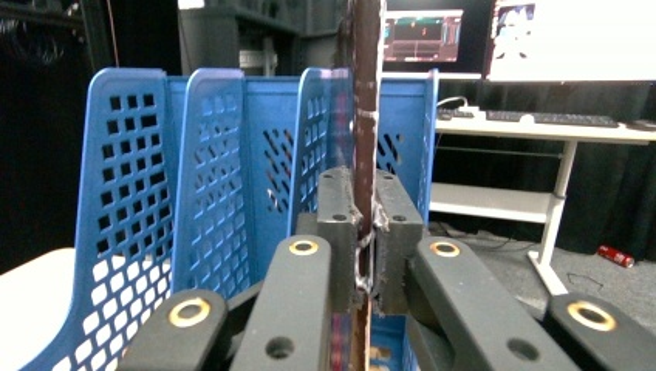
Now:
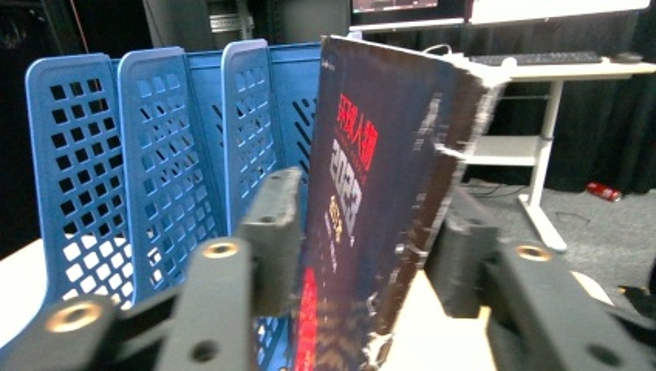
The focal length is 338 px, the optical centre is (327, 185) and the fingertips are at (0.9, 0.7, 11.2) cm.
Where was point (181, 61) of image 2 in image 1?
[241, 84]
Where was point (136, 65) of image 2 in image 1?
[203, 83]
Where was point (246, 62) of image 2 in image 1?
[317, 89]
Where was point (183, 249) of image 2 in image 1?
[217, 279]
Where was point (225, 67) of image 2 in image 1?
[302, 91]
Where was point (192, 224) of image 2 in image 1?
[228, 253]
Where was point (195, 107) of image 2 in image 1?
[246, 131]
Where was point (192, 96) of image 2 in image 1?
[245, 120]
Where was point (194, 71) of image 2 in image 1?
[250, 96]
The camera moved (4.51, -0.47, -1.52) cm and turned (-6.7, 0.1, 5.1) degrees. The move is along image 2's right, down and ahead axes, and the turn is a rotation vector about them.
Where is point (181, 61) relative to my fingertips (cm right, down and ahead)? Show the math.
In image 1: (241, 84)
Lens distortion: small
Corrected for the turn = (241, 84) rotated by (6.7, -0.1, -5.1) degrees = (226, 48)
Parallax in x = 226 − 181 = 45 px
Pixels from centre = 226 − 327 = -101 px
Depth = (focal length × move right − pixels from centre × move ahead) / parallax = (338 × 4.51 − (-101) × (-1.52)) / 45 = (1524.38 − 153.52) / 45 = 1370.86 / 45 = 30.5 cm
Right of the camera ≈ -13.2 cm
Down from the camera ≈ -11.3 cm
From the fingertips = (right, down, depth) − fingertips = (-13.2, -11.3, 30.5) − (0.9, 0.7, 11.2) = (-14.1, -12.0, 19.3) cm
Would the fingertips close on that exact spot? no
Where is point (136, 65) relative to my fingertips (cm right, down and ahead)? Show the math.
In image 1: (203, 83)
Lens distortion: small
Corrected for the turn = (203, 83) rotated by (6.7, -0.1, -5.1) degrees = (186, 50)
Parallax in x = 186 − 136 = 50 px
Pixels from centre = 186 − 327 = -141 px
Depth = (focal length × move right − pixels from centre × move ahead) / parallax = (338 × 4.51 − (-141) × (-1.52)) / 50 = (1524.38 − 214.32) / 50 = 1310.06 / 50 = 26.2 cm
Right of the camera = (x − centre x) × depth / focal length = (136 − 327) × 26.2 / 338 = -14.8 cm
Down from the camera = (y − centre y) × depth / focal length = (65 − 185) × 26.2 / 338 = -9.3 cm
From the fingertips = (right, down, depth) − fingertips = (-14.8, -9.3, 26.2) − (0.9, 0.7, 11.2) = (-15.7, -10.0, 15.0) cm
Would the fingertips close on that exact spot? no
